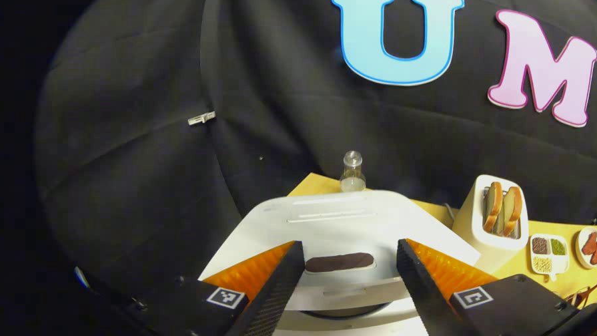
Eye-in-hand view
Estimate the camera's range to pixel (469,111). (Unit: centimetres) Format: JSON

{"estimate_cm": 36.6}

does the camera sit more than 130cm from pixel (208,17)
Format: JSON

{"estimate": false}

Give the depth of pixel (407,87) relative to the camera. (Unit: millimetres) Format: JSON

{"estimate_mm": 427}

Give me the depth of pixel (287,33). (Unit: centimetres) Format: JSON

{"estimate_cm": 49.7}

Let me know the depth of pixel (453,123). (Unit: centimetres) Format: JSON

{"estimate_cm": 40.4}

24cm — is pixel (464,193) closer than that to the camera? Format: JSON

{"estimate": false}

